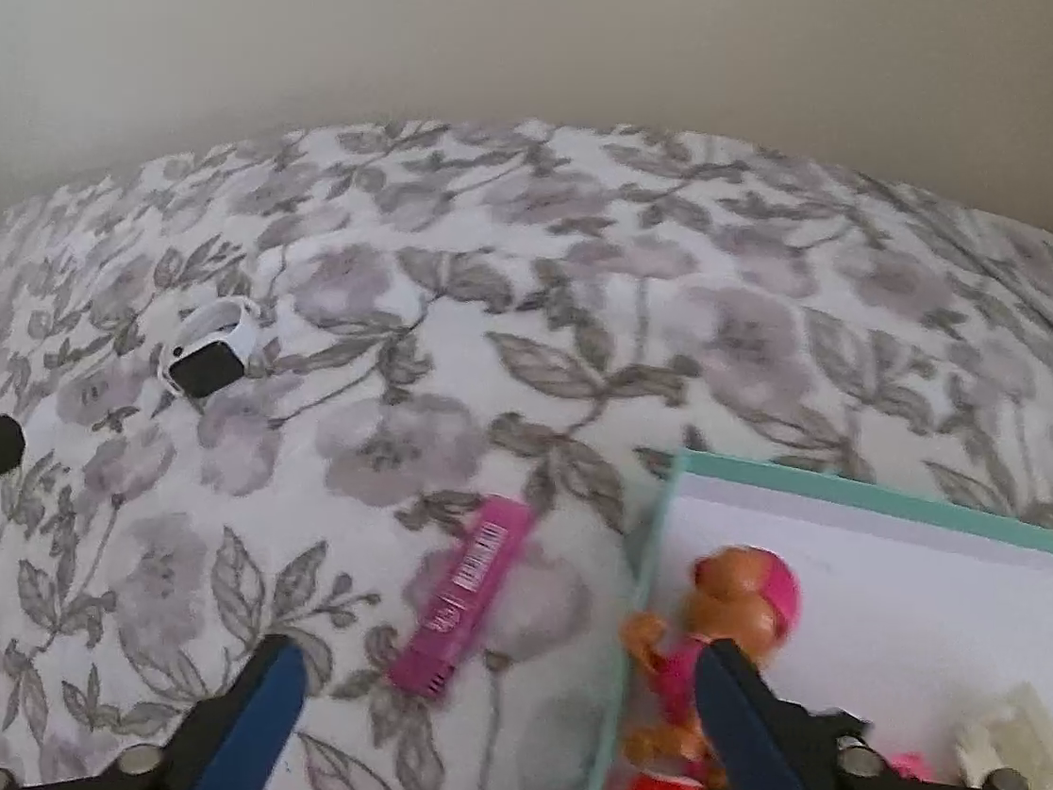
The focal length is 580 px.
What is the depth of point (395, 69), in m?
0.383
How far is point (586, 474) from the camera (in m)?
0.233
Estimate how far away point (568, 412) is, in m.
0.248
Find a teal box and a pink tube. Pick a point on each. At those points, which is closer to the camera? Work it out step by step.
Teal box: pixel (910, 521), depth ≈ 18.5 cm
Pink tube: pixel (471, 596), depth ≈ 20.7 cm
Depths: 18.5 < 20.7
Closer to the camera: teal box
